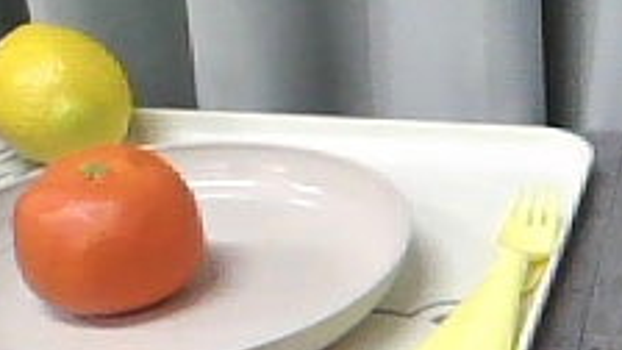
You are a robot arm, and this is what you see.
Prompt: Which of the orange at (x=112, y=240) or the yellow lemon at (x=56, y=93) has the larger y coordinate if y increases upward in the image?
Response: the yellow lemon

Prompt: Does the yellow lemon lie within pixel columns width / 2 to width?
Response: no

